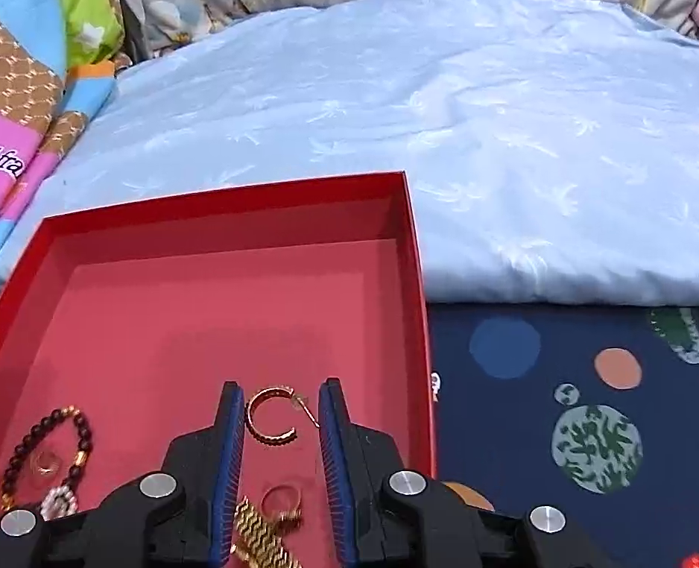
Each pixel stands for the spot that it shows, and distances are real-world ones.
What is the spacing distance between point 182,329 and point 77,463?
9.8 cm

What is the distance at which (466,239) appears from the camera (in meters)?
0.277

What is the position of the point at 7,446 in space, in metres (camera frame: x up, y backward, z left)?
(-0.098, -0.206, 0.199)

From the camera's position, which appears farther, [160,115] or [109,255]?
[160,115]

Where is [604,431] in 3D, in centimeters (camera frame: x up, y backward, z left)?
(-7.5, -20.6, -13.5)

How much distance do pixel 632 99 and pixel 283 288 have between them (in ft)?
1.631

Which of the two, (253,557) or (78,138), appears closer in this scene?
(253,557)

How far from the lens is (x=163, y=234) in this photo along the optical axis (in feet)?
0.911

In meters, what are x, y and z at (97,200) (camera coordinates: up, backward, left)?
(0.077, -0.370, 0.226)

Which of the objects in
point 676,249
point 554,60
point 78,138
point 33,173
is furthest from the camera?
point 554,60

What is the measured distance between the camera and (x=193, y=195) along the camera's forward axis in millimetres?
255

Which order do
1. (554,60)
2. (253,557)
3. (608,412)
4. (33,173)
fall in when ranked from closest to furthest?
(253,557)
(608,412)
(33,173)
(554,60)

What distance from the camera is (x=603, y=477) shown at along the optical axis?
0.187 m

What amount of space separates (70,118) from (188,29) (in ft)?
1.883

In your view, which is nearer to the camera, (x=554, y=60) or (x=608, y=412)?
(x=608, y=412)

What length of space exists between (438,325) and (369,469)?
0.193m

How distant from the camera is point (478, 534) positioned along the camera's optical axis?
0.232 feet

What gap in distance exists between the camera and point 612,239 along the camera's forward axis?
0.266 metres

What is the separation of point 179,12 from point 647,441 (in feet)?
3.729

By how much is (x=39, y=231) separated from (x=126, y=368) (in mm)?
120

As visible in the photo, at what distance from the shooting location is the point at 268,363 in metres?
0.234

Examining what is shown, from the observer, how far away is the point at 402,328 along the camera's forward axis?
9.41 inches

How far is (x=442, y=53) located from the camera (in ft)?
1.991
